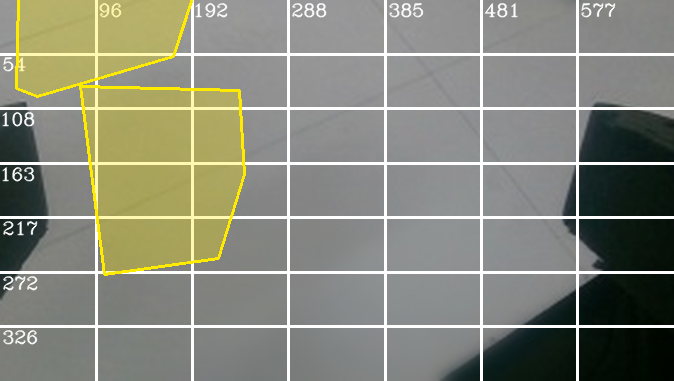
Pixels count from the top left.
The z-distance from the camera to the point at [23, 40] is 210 mm.
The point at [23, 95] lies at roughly 200 mm from the camera.
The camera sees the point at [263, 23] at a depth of 240 mm.
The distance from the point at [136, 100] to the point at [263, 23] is 70 mm.
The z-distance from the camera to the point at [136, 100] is 210 mm.
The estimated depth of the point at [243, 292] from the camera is 189 mm.
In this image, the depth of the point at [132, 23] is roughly 225 mm.
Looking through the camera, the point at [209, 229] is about 196 mm away.
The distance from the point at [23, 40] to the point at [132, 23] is 47 mm.
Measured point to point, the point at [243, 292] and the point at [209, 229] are 27 mm apart.
